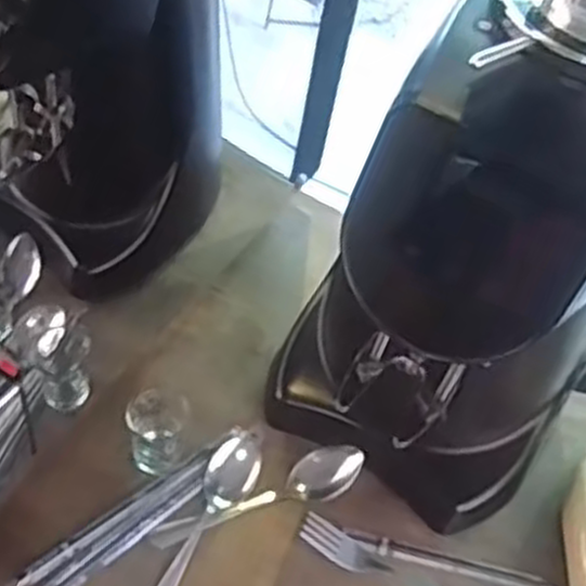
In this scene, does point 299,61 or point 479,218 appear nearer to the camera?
point 479,218

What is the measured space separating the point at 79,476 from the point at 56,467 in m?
0.019

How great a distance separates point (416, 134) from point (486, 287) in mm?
86

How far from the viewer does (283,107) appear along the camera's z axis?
1.529 m

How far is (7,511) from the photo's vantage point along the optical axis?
598mm

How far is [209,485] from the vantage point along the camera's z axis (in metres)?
0.631

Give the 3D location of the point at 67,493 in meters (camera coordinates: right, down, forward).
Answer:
(-0.169, 0.151, 0.614)

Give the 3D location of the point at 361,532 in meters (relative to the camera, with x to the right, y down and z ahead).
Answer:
(0.051, 0.180, 0.634)

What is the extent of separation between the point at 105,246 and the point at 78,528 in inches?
9.75

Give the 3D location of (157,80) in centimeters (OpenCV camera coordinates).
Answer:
(-11.0, -17.0, 68.6)

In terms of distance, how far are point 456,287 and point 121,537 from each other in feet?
1.034

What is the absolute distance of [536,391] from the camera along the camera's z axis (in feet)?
2.045

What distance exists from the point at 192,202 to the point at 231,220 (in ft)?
0.204

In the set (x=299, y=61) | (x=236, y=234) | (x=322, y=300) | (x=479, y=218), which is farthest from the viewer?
(x=299, y=61)

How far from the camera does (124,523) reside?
609 millimetres

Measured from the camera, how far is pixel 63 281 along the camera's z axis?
2.432 feet

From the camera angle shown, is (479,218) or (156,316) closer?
(479,218)

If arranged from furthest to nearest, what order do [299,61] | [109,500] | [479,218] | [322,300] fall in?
[299,61] > [322,300] > [109,500] > [479,218]

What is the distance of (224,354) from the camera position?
71.9 centimetres

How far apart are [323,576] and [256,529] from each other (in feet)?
0.196

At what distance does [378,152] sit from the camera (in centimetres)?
45.1

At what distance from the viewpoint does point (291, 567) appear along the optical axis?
609 mm

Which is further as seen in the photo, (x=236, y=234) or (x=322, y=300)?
(x=236, y=234)
